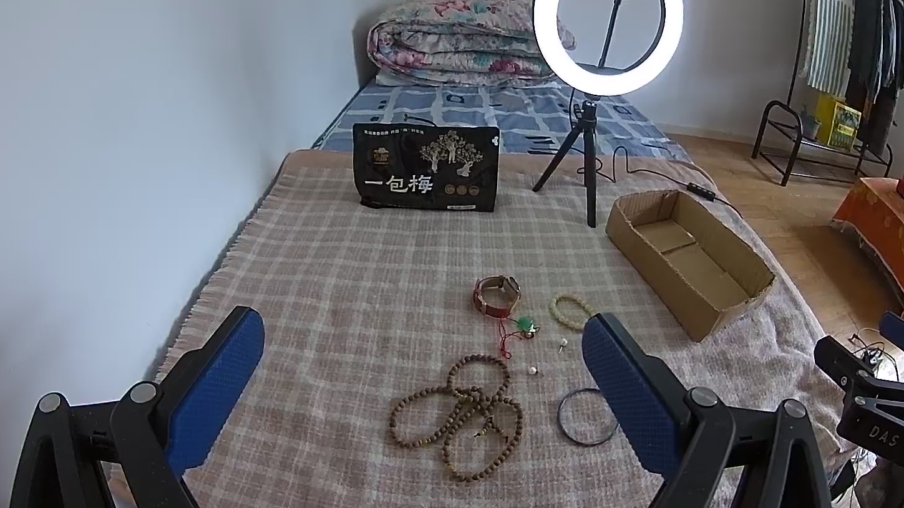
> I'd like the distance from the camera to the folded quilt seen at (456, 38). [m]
Approximately 1.262 m
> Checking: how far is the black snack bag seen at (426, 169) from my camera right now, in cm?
Approximately 62.1 cm
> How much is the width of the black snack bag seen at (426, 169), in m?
Approximately 0.142 m
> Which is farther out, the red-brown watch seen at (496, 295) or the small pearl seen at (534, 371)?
The red-brown watch
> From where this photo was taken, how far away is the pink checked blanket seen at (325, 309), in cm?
Approximately 46.3 cm
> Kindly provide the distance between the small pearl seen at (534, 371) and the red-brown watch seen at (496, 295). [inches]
Approximately 5.0 in
